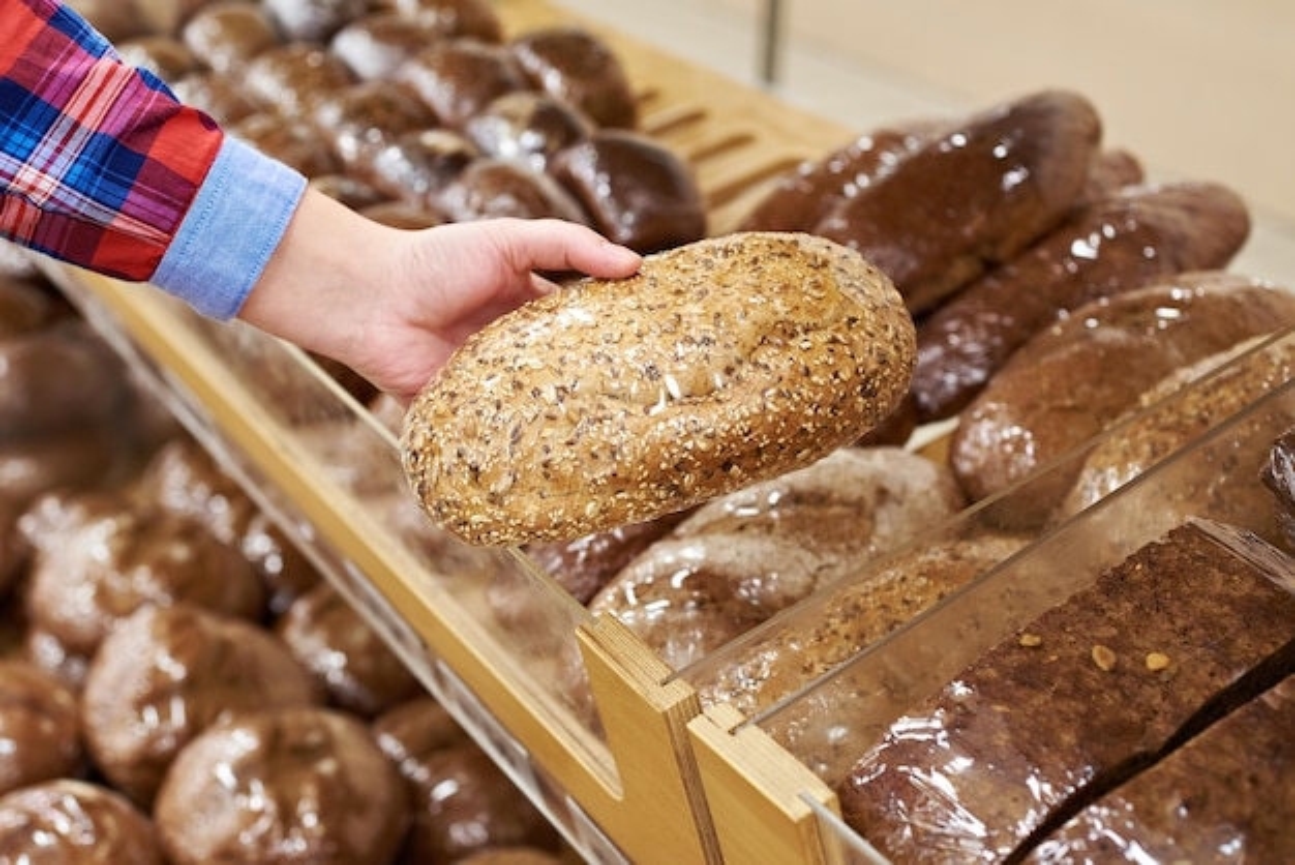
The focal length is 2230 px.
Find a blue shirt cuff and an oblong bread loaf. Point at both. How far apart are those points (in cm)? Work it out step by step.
Blue shirt cuff: pixel (230, 230), depth ≈ 98.5 cm
Oblong bread loaf: pixel (658, 390), depth ≈ 86.8 cm
Difference across the image ≈ 20.2 cm
Depth difference = 98.5 - 86.8 = 11.7 cm
Straight-line distance = √(difference across the image² + depth difference²) = √(20.2² + 11.7²) = 23.3 cm
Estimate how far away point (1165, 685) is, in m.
0.805
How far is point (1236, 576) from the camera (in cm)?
84.1
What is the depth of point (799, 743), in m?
0.827
